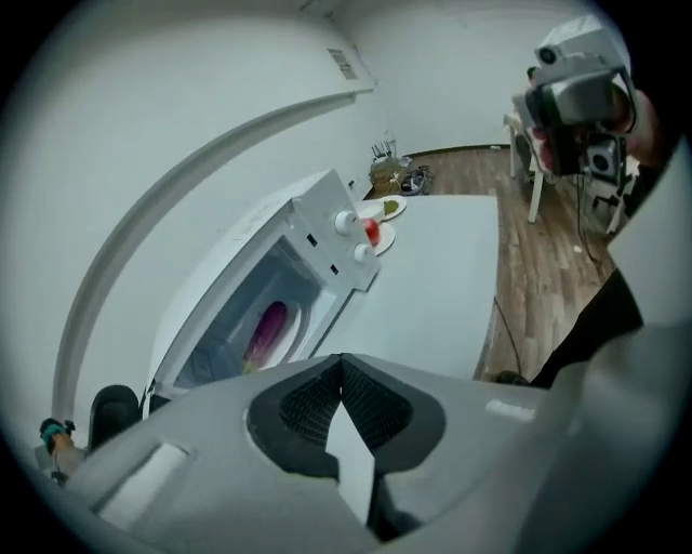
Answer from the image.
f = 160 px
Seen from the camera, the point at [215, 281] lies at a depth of 0.17 metres.
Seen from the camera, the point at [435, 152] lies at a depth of 2.52 metres.
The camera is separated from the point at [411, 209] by 0.50 metres.
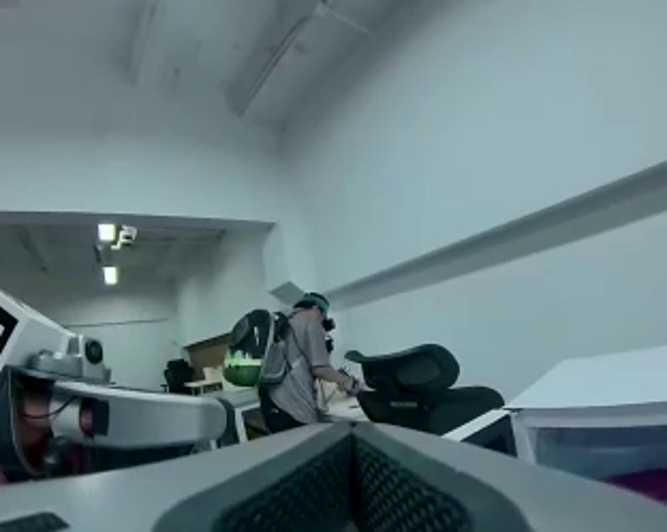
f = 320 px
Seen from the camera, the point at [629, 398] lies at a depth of 0.28 metres.
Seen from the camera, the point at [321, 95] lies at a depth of 2.39 metres.
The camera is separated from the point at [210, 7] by 1.77 metres.
